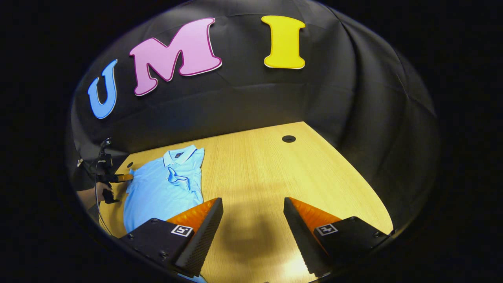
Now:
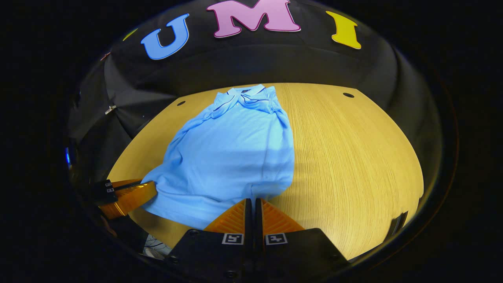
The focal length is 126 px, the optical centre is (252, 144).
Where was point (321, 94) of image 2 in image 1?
[252, 149]
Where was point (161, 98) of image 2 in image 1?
[115, 155]
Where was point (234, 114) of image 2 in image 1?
[162, 191]
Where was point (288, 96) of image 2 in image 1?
[213, 160]
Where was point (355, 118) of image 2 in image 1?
[287, 183]
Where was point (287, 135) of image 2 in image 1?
hidden
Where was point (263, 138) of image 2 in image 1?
hidden
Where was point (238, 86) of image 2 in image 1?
[175, 146]
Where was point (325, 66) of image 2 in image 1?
[259, 106]
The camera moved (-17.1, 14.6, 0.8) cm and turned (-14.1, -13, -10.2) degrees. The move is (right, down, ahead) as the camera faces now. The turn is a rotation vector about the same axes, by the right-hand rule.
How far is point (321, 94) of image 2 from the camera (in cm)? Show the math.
Same point in image 1: (252, 149)
Lens distortion: too large to triangulate
Estimated depth ~ 41.1 cm
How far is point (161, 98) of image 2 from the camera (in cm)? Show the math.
Same point in image 1: (115, 155)
Lens distortion: too large to triangulate
Estimated depth ~ 62.6 cm
